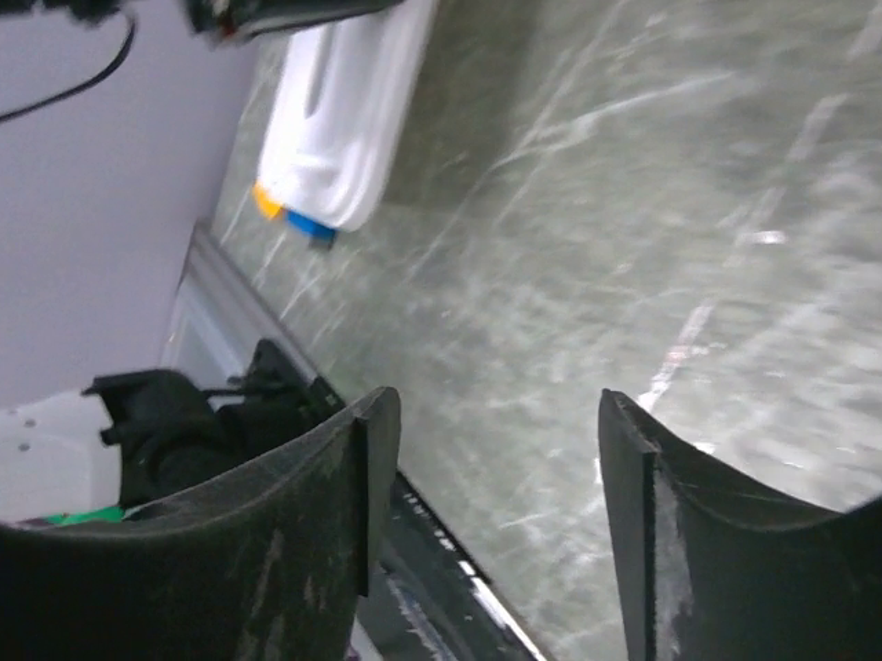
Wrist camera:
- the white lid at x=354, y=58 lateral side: Left
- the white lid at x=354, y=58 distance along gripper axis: 10 inches
